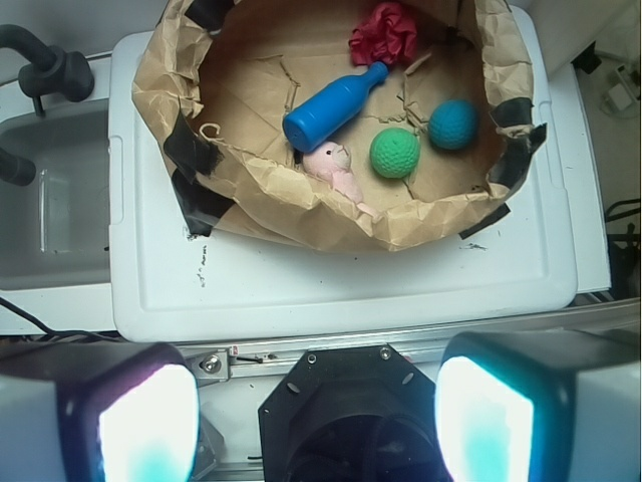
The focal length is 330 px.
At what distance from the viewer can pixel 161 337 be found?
27.9cm

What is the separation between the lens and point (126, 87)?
11.68 inches

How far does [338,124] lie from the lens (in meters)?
0.26

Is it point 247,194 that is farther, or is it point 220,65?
point 220,65

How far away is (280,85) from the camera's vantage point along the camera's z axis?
286 mm

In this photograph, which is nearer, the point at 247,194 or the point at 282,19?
the point at 247,194

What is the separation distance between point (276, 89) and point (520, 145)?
0.656ft

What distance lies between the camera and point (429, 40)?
273mm

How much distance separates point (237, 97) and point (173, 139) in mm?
120

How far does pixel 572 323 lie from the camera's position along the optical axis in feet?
0.89

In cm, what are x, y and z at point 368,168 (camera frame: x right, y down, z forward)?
(5.3, -6.4, 27.4)

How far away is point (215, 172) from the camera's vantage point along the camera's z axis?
18.9 cm

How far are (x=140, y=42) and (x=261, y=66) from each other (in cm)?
12.3

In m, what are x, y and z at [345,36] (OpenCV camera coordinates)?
(0.036, -0.184, 0.284)

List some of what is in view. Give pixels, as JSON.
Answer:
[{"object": "bottle", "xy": [329, 107]}]

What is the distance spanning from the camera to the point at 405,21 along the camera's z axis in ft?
0.87

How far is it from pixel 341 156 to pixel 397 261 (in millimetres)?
101
